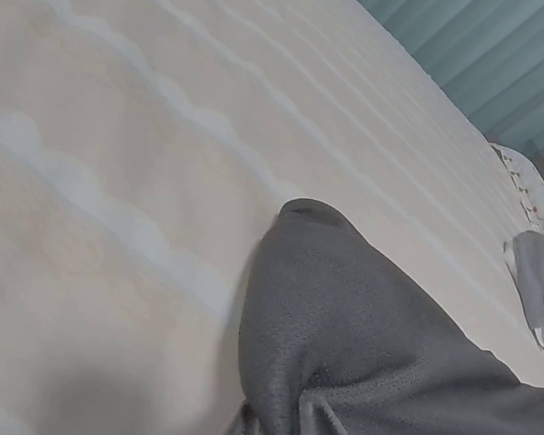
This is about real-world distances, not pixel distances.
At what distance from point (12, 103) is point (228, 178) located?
0.314ft

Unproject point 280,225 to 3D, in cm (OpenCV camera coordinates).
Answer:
(0.4, 0.4, 14.8)

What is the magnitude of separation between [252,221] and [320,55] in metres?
0.262

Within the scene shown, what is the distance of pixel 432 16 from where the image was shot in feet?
3.959

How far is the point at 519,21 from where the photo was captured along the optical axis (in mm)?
1092

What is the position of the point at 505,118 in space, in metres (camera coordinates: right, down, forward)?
(1.136, -0.493, 1.401)

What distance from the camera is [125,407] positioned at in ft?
0.268

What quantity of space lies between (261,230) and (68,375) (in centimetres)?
9.7

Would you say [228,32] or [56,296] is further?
[228,32]

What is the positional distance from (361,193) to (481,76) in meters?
1.532

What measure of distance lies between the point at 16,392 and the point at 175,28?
0.208 m

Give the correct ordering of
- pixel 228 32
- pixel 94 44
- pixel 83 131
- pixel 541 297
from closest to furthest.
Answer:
pixel 83 131 → pixel 94 44 → pixel 228 32 → pixel 541 297

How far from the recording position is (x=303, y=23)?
1.220 feet

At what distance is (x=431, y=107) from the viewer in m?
0.673

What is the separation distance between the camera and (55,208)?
0.322 feet

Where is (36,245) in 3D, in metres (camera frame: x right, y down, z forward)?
(-0.071, 0.008, 0.089)

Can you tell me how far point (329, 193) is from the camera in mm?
202

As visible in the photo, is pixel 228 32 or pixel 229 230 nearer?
pixel 229 230

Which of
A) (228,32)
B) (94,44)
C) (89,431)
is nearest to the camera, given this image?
(89,431)

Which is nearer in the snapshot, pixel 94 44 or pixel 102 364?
pixel 102 364

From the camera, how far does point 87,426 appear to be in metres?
0.073

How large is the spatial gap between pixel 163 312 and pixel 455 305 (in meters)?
0.230

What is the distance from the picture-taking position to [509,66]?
1.233 m
